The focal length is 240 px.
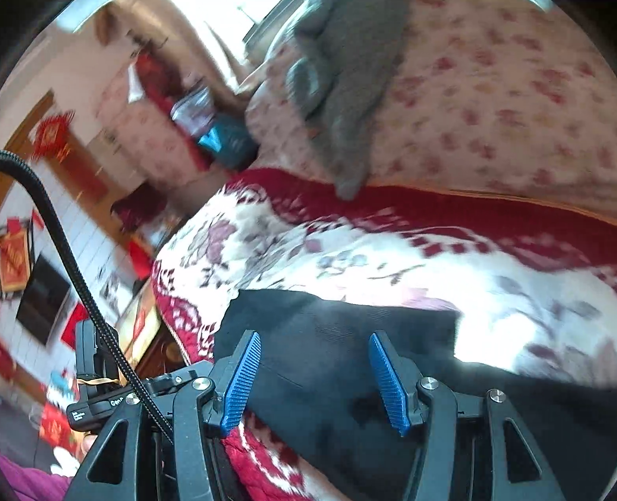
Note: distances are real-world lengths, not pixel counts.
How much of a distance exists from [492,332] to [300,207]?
49.7 cm

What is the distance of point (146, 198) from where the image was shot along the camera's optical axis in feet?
4.11

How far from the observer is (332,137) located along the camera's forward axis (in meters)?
0.46

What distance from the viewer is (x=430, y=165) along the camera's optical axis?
34.9cm

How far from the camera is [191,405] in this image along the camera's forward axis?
0.06 m

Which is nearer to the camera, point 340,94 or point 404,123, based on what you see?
point 404,123

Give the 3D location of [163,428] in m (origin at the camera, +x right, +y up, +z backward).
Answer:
(-0.048, -0.056, -0.052)

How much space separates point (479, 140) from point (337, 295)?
12.16 inches

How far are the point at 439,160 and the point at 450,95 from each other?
0.382ft

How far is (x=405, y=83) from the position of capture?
331 mm

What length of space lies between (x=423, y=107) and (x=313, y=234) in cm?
31.8

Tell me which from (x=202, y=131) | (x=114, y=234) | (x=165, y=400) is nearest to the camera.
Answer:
(x=165, y=400)

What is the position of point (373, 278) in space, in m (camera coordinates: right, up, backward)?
(0.078, -0.033, -0.283)

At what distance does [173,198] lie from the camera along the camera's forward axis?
4.540 ft

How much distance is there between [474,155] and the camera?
0.28 metres

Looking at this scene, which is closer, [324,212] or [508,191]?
[508,191]

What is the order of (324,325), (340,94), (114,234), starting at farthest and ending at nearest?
(114,234), (340,94), (324,325)

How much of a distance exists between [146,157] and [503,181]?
1811mm

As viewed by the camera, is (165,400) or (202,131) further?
(202,131)

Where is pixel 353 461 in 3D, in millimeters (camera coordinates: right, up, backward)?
(32, -145, -119)

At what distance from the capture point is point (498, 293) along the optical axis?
176 millimetres

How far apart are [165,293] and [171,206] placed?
41.89 inches

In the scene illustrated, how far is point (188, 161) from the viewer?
4.361 feet
